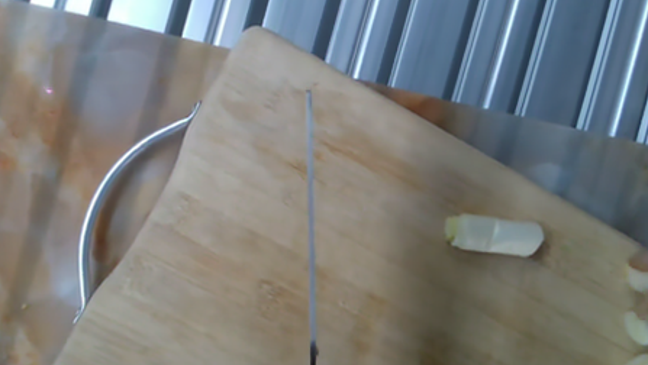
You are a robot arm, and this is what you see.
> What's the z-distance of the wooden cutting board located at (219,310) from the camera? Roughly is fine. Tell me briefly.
The wooden cutting board located at (219,310) sits about 0.34 m away.
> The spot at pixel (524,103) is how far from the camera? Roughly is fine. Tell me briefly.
Roughly 0.39 m from the viewpoint.
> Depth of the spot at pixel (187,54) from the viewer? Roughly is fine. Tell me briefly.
0.36 m.
